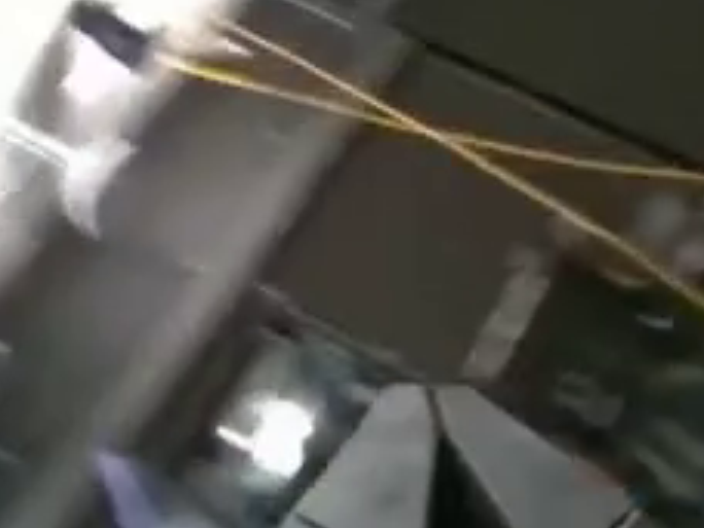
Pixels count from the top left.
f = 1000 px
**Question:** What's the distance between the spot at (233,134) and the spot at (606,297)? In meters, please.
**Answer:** 1.338 meters

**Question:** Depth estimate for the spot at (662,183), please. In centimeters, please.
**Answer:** Looks like 294.7 centimeters.

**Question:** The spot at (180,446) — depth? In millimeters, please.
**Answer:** I'd say 3014 millimeters.

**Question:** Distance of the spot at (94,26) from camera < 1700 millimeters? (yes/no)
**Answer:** no

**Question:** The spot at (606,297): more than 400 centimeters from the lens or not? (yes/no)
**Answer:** no

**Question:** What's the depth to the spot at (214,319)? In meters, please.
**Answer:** About 3.098 meters.

